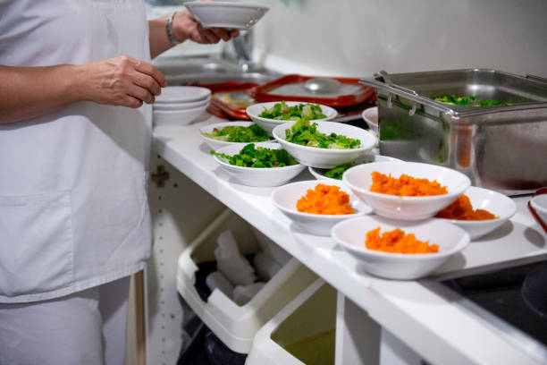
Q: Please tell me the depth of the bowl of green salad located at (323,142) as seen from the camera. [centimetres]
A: About 132.0cm.
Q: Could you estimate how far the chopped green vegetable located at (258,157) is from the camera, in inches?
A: Approximately 53.3in.
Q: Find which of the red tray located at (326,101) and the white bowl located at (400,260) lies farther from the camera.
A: The red tray is the farther one.
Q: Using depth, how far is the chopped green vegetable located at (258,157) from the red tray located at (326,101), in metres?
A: Close to 0.379m.
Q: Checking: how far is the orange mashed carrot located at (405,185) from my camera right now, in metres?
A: The depth is 1.123m.
